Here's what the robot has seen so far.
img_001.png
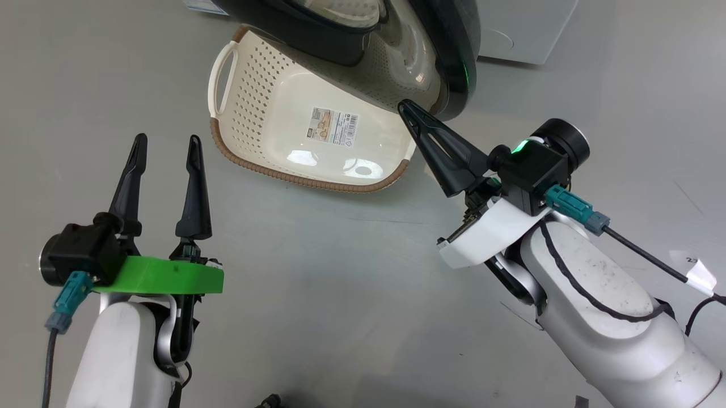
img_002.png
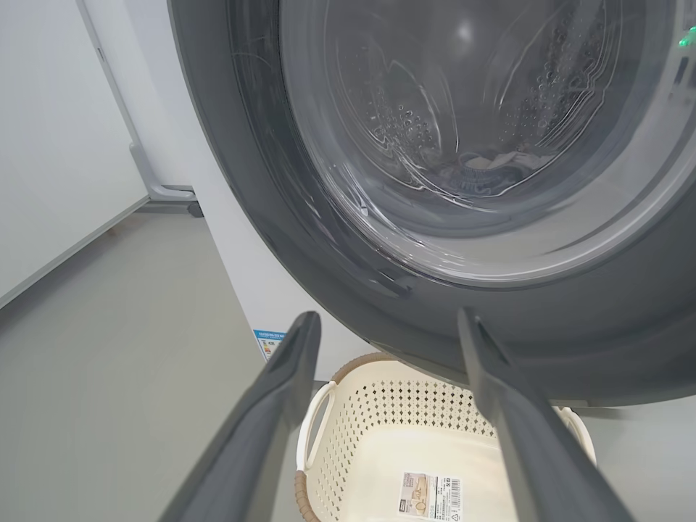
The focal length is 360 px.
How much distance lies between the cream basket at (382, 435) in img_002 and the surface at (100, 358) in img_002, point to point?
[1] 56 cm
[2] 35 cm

[1] 56 cm

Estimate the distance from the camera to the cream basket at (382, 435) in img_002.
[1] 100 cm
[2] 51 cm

[2] 51 cm

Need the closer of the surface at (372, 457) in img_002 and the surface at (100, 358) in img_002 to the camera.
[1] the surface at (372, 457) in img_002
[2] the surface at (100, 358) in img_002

[1] the surface at (372, 457) in img_002

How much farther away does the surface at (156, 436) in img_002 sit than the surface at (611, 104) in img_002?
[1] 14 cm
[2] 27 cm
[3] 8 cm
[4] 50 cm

[2] 27 cm

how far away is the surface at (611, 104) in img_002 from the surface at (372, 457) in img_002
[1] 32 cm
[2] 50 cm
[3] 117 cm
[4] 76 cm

[2] 50 cm

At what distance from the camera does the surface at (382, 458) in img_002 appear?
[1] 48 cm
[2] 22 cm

[1] 48 cm

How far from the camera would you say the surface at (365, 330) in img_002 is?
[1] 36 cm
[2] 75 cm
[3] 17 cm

[1] 36 cm

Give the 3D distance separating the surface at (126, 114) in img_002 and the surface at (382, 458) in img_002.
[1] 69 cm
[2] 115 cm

[2] 115 cm

